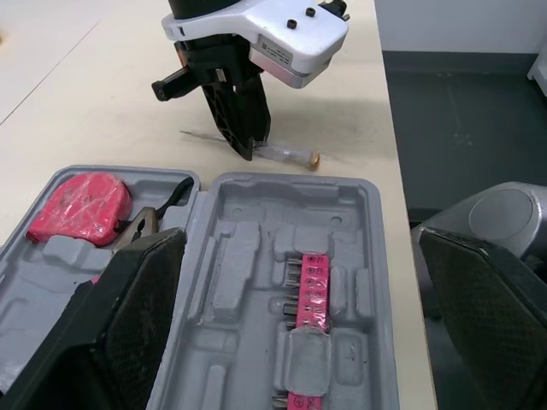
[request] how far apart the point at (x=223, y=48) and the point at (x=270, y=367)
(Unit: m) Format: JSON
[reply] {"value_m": 0.185}
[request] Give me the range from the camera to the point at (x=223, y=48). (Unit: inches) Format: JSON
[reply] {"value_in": 8.0}
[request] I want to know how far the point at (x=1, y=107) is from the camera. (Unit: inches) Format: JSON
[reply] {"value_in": 14.2}
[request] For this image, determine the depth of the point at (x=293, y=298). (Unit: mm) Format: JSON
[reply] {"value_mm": 195}
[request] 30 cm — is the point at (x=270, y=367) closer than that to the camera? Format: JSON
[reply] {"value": true}
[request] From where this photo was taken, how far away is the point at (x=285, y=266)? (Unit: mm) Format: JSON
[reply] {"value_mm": 210}
